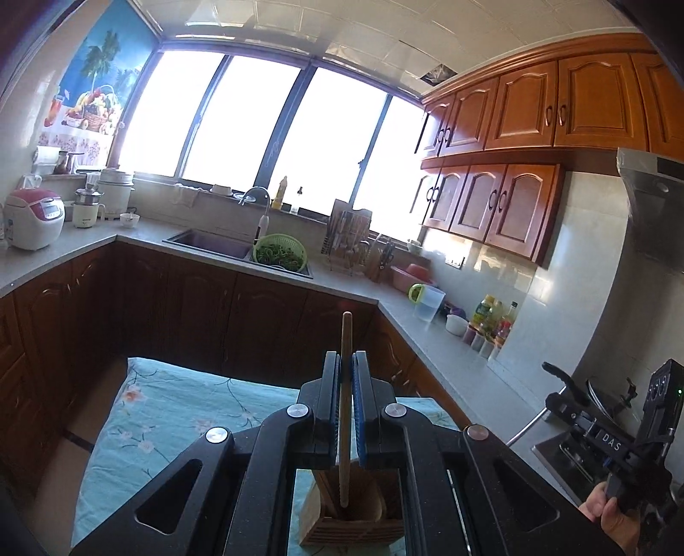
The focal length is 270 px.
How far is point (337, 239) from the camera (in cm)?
171.7
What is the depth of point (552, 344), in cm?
71.6
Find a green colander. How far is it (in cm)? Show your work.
Pixel: (280, 252)
Opposite edges: (255, 244), (307, 257)
Apparent size = √((307 − 255)² + (257 − 244)²) = 54 px
Real size ≈ 31.3 cm
Depth = focal length × real size ÷ apparent size = 270 × 31.3 ÷ 54 = 156.5 cm
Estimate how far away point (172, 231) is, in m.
1.35
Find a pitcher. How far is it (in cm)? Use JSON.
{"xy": [427, 301], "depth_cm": 129.0}
